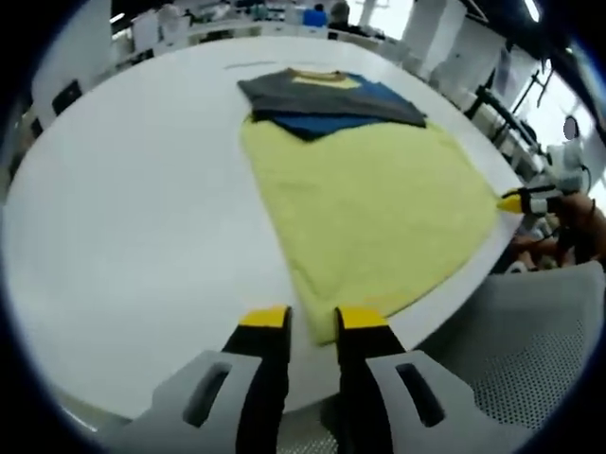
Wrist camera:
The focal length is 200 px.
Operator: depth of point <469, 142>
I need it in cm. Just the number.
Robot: 34.0
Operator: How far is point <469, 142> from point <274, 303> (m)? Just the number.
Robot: 0.517
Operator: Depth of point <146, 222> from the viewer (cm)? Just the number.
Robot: 13.2
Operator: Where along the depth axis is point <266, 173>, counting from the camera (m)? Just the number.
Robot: 0.177
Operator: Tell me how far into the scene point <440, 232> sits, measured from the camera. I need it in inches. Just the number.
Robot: 7.0
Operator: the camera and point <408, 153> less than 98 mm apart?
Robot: no
